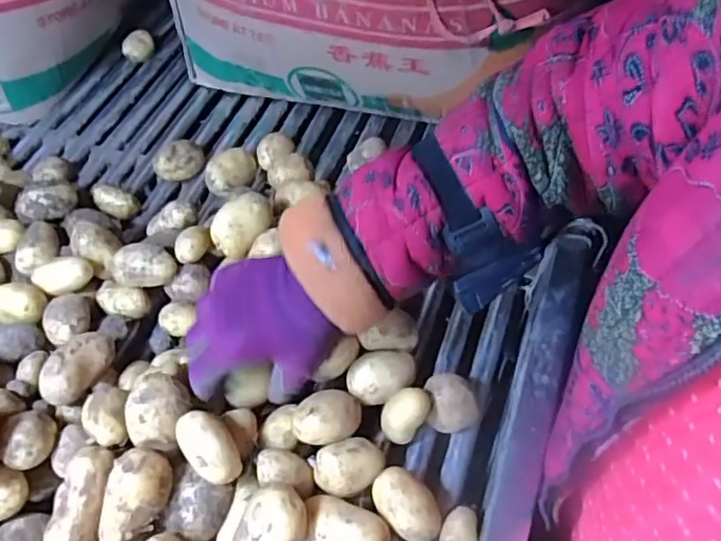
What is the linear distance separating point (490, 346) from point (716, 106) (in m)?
0.277

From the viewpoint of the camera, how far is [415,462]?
0.462m

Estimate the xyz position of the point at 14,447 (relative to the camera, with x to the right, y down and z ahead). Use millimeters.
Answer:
(-234, 120, 412)

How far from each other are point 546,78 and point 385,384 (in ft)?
0.816

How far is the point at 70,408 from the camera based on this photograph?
462 mm

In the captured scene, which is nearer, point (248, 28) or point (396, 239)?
point (396, 239)

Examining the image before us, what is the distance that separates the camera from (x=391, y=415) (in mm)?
444

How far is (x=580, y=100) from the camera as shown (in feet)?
1.094

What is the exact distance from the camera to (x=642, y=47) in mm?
298

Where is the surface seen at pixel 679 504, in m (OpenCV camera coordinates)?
(0.126, 0.093, 0.241)

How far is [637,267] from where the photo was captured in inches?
10.18

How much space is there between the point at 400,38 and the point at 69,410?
406mm

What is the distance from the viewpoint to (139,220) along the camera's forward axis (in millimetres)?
618

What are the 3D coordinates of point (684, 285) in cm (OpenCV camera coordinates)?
(12.2, 0.6, 23.0)

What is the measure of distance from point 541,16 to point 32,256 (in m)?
0.477

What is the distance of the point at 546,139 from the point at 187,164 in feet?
1.304

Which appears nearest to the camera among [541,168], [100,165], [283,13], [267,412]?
[541,168]

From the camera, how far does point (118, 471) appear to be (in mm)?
402

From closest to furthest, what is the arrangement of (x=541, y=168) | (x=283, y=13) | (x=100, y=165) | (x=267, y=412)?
(x=541, y=168) < (x=267, y=412) < (x=283, y=13) < (x=100, y=165)

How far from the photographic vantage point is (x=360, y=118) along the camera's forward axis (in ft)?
2.260

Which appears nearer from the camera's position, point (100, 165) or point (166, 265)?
point (166, 265)

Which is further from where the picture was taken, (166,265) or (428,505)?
(166,265)

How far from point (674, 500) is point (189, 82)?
67.8 centimetres
